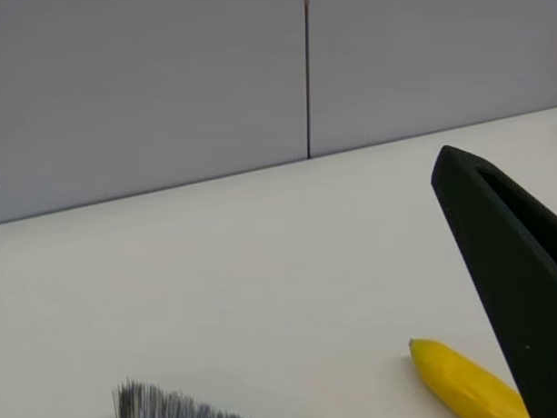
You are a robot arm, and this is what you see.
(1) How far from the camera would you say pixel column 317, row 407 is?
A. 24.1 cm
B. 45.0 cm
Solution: B
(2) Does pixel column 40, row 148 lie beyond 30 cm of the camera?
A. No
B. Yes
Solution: B
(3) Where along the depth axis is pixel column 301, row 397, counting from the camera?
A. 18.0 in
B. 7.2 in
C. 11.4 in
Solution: A
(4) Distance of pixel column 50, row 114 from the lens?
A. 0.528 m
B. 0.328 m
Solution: A
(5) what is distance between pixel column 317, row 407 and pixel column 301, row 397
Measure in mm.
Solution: 14 mm
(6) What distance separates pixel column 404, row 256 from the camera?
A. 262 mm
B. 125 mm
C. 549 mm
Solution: C
